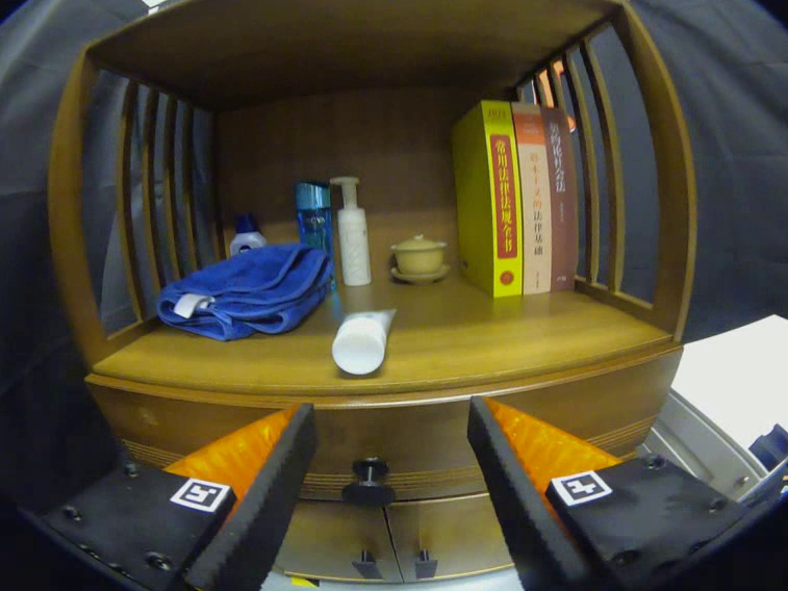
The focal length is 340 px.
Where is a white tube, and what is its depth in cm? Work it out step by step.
Pixel: (363, 340)
Endpoints: (336, 333), (386, 345)
Size in pixels = √((386 - 336)² + (345 - 333)²) = 51 px
Actual size ≈ 3.5 cm
Distance from the camera = focal length · actual size / size in pixels = 340 · 3.5 / 51 = 23.3 cm
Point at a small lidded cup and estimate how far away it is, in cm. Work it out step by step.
Pixel: (420, 256)
Endpoints: (389, 259), (447, 259)
Size in pixels = 447 - 389 = 58 px
Actual size ≈ 8.3 cm
Distance from the camera = focal length · actual size / size in pixels = 340 · 8.3 / 58 = 48.7 cm
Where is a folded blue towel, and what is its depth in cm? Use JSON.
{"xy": [249, 291], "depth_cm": 31.8}
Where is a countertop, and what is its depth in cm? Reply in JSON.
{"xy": [508, 344], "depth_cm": 25.0}
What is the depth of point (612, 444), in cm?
20.6
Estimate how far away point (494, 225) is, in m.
0.37
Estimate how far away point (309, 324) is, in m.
0.34
